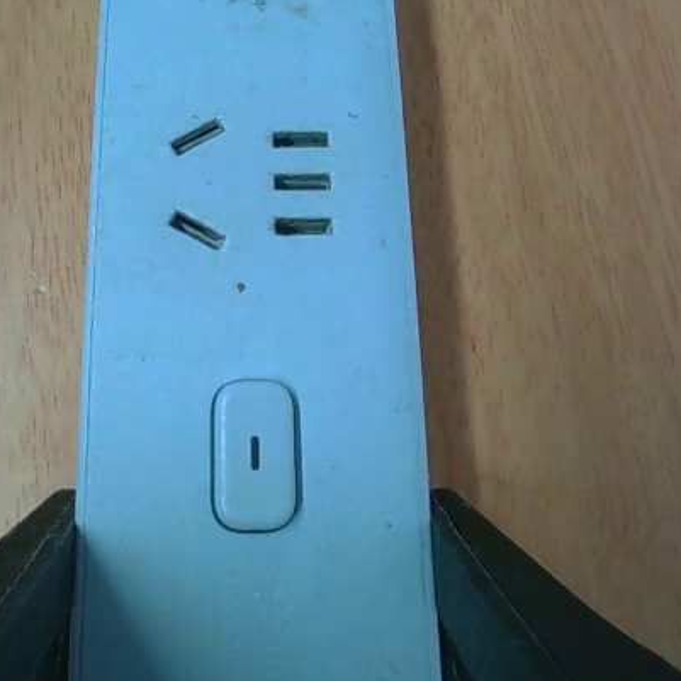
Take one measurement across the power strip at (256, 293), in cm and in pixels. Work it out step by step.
Actual size ≈ 4.2 cm
Endpoints: (89, 293), (413, 293)
Apparent size = 413 - 89 = 324 px
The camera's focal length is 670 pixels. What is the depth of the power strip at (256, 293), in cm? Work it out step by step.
Depth = focal length · actual size / apparent size = 670 · 4.2 / 324 = 8.7 cm
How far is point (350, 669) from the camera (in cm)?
7.7
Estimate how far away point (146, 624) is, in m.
0.077
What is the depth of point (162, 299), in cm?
8.6
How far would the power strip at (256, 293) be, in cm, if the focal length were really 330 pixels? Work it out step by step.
Depth = focal length · actual size / apparent size = 330 · 4.2 / 324 = 4.3 cm
